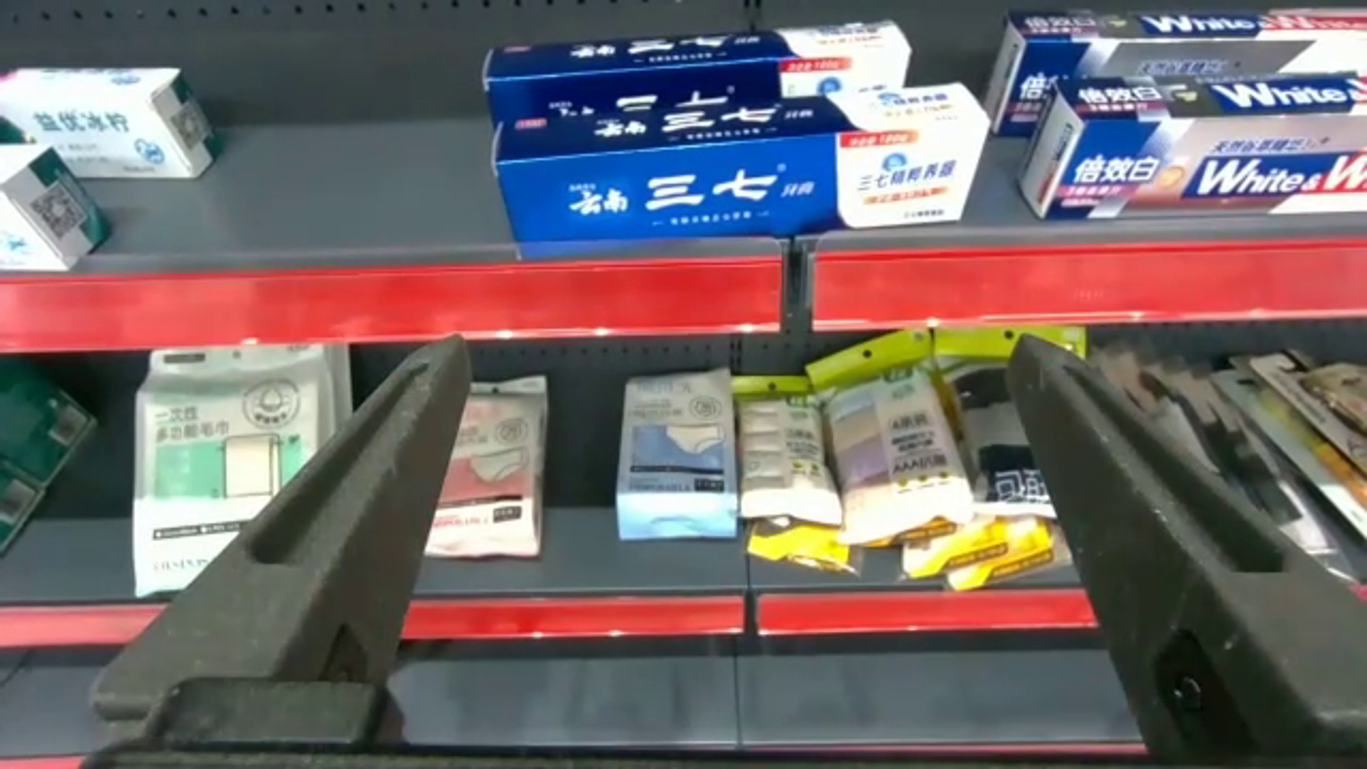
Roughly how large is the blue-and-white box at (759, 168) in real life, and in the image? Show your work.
True size ≈ 21.0 cm
Edges: (502, 191), (979, 150)
Apparent size = √((979 - 502)² + (191 - 150)²) = 479 px
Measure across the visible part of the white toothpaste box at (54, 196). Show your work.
True size ≈ 5.6 cm
Edges: (54, 152), (54, 270)
Apparent size = 270 - 152 = 118 px
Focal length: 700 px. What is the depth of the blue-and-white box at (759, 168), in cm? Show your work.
Distance = focal length × true size / apparent size = 700 × 21.0 / 479 = 30.7 cm
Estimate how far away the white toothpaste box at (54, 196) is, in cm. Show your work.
Distance = focal length × true size / apparent size = 700 × 5.6 / 118 = 33.2 cm
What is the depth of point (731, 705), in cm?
90.7
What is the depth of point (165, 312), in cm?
34.8
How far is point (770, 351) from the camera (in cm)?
76.6
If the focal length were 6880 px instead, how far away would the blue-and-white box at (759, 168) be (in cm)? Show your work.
Distance = focal length × true size / apparent size = 6880 × 21.0 / 479 = 301.6 cm
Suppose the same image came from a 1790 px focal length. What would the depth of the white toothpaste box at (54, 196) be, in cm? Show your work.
Distance = focal length × true size / apparent size = 1790 × 5.6 / 118 = 84.9 cm
